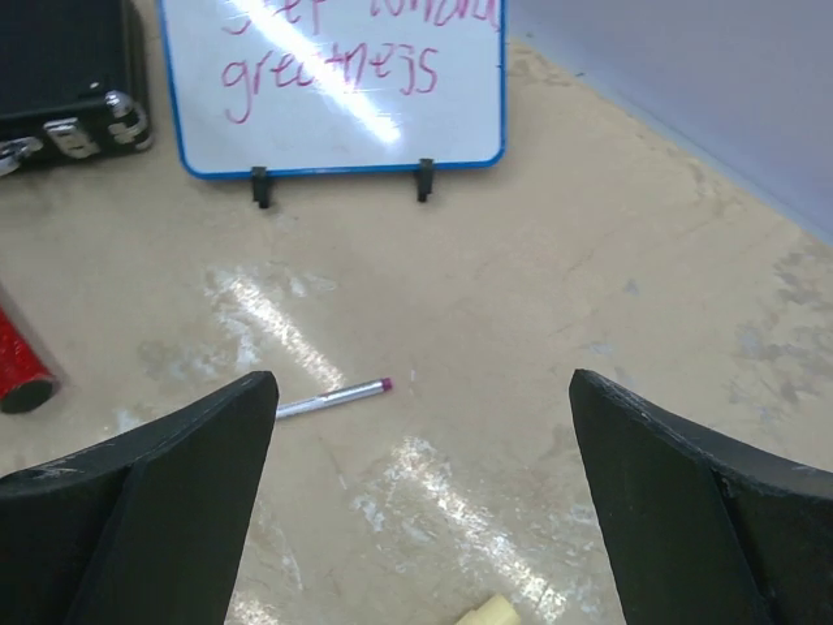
Q1. I wonder which is closer to the gripper fingertips, the whiteboard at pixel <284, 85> or the marker at pixel <378, 387>.
A1. The marker

